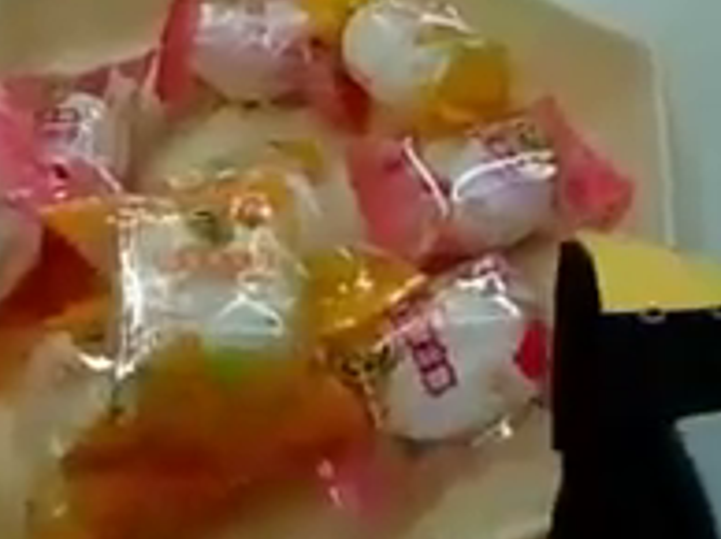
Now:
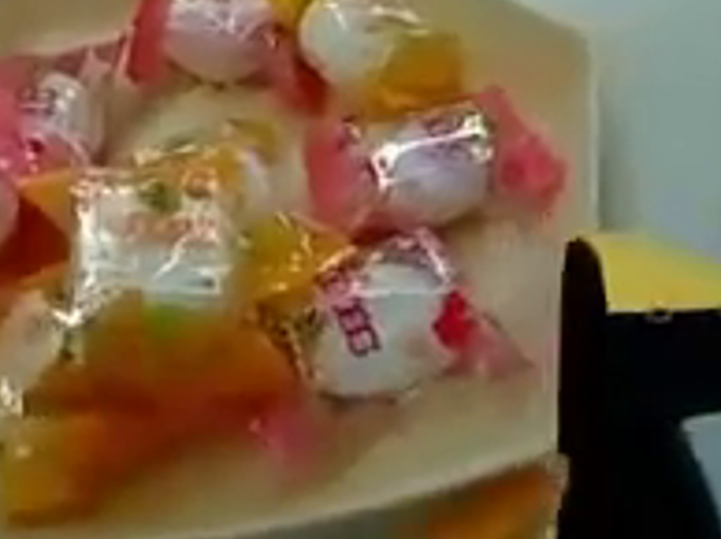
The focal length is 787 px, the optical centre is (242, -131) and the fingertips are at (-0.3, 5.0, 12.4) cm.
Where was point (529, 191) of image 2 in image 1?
[594, 208]
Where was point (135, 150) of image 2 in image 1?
[167, 175]
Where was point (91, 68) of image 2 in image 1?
[116, 87]
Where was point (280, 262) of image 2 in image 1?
[343, 294]
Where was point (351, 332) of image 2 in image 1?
[426, 369]
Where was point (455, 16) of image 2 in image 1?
[501, 26]
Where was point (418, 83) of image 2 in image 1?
[473, 97]
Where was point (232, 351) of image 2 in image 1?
[300, 396]
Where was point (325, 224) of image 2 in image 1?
[385, 251]
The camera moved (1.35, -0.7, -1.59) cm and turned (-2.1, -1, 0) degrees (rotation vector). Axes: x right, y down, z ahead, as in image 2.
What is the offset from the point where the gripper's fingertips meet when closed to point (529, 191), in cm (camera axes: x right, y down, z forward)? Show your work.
Match in image 1: (594, 208)
Lens distortion: too large to triangulate
Depth by eye ≈ 17.6 cm
Right of the camera ≈ 7.2 cm
Down from the camera ≈ 8.1 cm
From the fingertips = (right, down, depth) - fingertips = (7.2, 8.1, 17.6) - (-0.3, 5.0, 12.4) = (7.5, 3.1, 5.2) cm
Would closing now pinch that exact spot? no
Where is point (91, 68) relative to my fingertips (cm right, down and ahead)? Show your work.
Match in image 1: (116, 87)
Lens distortion: small
Without the rotation = (116, 87) rotated by (2.1, 1, 0) degrees = (131, 56)
Shift in x = 131 - 91 = 40 px
Pixels from centre = 131 - 242 = -111 px
Depth = (focal length * move right - pixels from centre * move ahead) / shift = (787 * 1.35 - (-111) * (-1.59)) / 40 = (1062.45 - 176.49) / 40 = 885.96 / 40 = 22.1 cm
Right of the camera ≈ -4.4 cm
Down from the camera ≈ 5.8 cm
From the fingertips = (right, down, depth) - fingertips = (-4.4, 5.8, 22.1) - (-0.3, 5.0, 12.4) = (-4.1, 0.8, 9.7) cm
Would closing now pinch that exact spot? no
